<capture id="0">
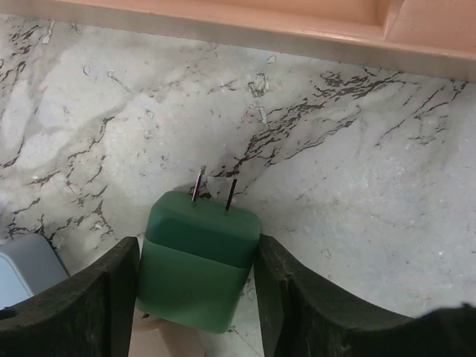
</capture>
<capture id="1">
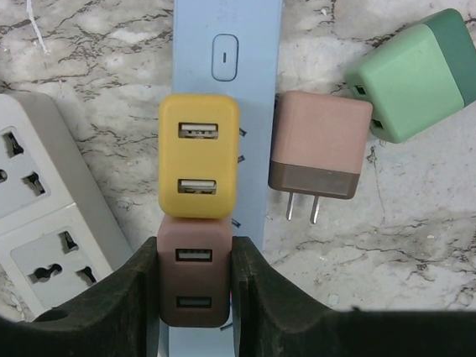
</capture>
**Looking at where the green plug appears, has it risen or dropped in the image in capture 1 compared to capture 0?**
Risen

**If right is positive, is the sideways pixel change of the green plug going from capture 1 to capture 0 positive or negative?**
Negative

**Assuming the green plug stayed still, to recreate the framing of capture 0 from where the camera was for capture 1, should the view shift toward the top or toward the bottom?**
Toward the top

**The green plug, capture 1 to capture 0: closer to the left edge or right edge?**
Left edge

